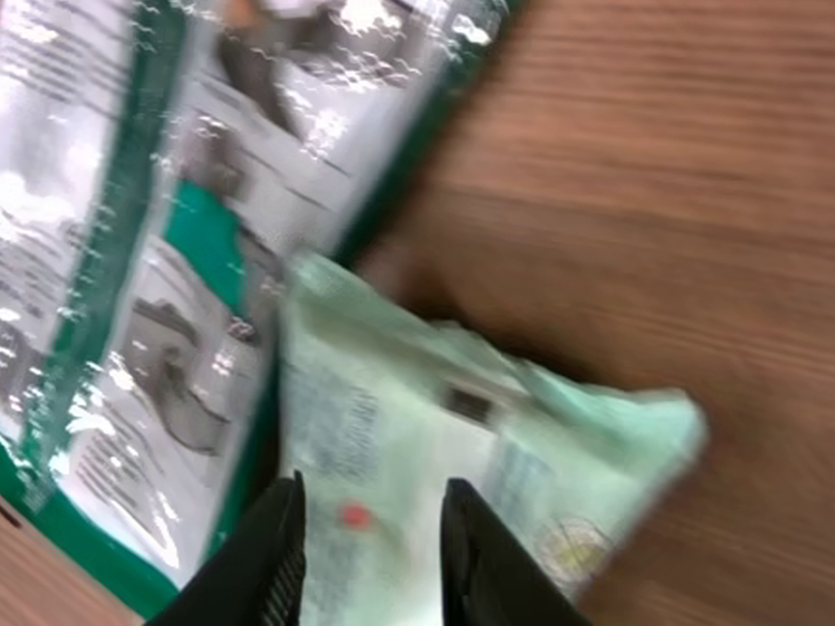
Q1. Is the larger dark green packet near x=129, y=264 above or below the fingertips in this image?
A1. above

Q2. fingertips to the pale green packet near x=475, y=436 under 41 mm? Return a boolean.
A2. true

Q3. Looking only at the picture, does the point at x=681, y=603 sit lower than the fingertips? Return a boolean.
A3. true

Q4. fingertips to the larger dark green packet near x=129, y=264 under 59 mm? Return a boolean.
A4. false

